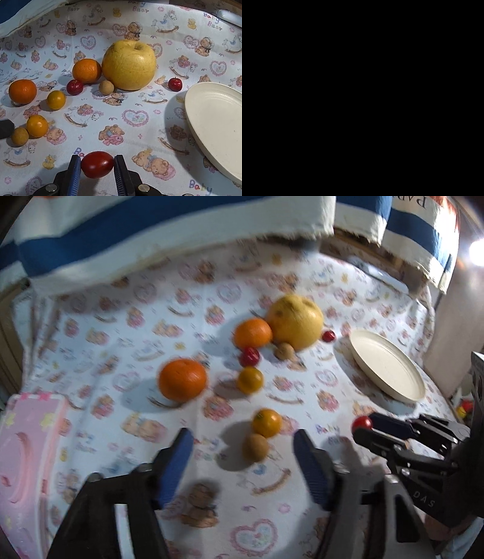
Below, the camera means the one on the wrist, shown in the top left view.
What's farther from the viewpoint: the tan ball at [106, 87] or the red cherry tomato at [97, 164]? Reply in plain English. The tan ball is the farther one.
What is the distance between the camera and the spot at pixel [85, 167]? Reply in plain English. It's 10.9cm away.
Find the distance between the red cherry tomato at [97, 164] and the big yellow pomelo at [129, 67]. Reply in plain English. 14.5cm or so.
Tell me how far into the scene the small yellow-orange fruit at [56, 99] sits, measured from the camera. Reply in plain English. Roughly 20.1cm.
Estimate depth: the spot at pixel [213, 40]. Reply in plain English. 21.9cm, roughly.
